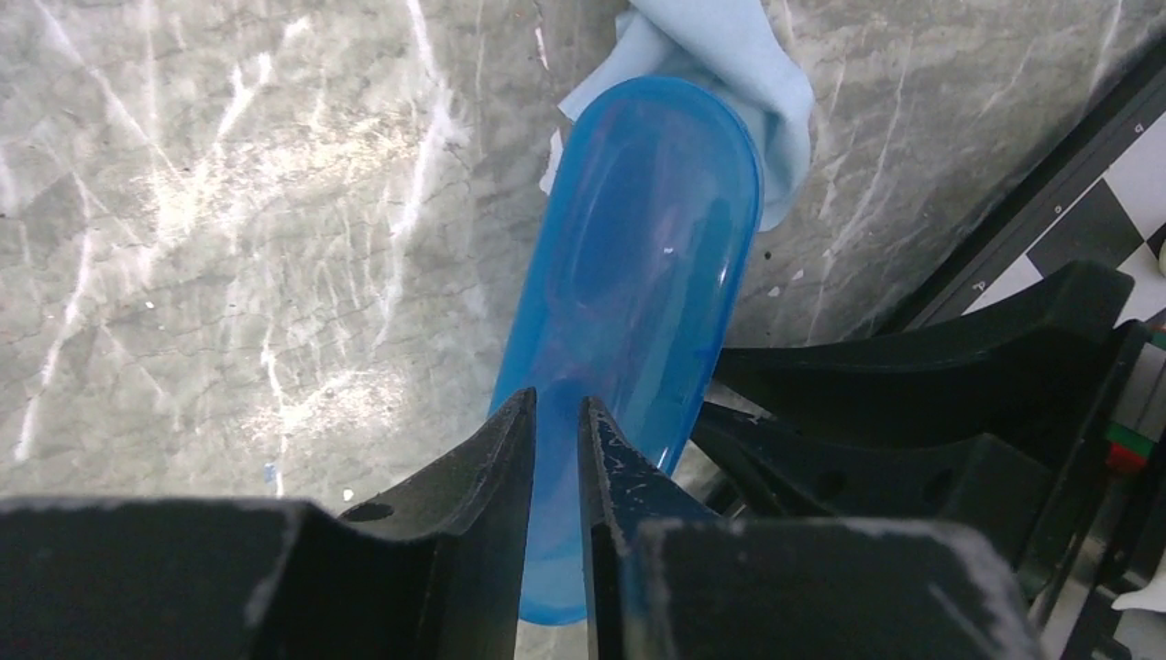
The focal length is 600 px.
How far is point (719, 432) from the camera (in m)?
0.18
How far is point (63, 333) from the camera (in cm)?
18.1
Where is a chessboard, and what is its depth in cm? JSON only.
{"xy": [1082, 212], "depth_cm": 20.7}
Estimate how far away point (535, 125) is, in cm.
18.6
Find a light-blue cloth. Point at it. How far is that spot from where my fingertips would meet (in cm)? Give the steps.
Where the fingertips would meet: pixel (557, 403), depth ≈ 14.9 cm
Light-blue cloth: pixel (697, 40), depth ≈ 16.6 cm
Forward = object depth - fingertip depth = 16.6 - 14.9 = 1.7 cm
Right of the fingertips ≈ 3.9 cm
Down from the fingertips ≈ -10.0 cm
Total distance = sqrt(forward^2 + right^2 + down^2) = sqrt(1.7^2 + 3.9^2 + (-10.0)^2) = 10.9 cm
